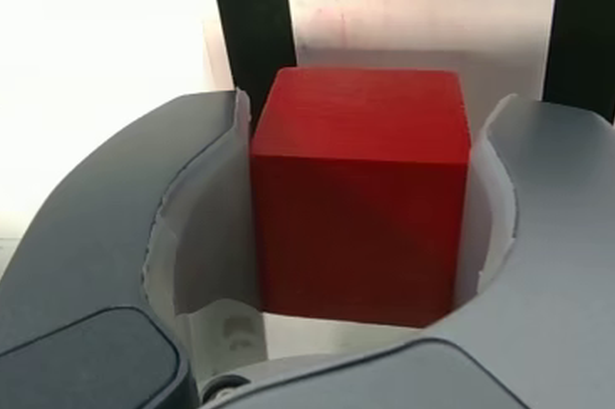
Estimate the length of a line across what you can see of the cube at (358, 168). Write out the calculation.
True size ≈ 5.3 cm
Opposite edges: (351, 321), (364, 69)
Size in pixels = √((364 − 351)² + (321 − 69)²) = 252 px
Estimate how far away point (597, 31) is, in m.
0.153
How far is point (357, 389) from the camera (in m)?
0.060
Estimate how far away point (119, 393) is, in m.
0.067
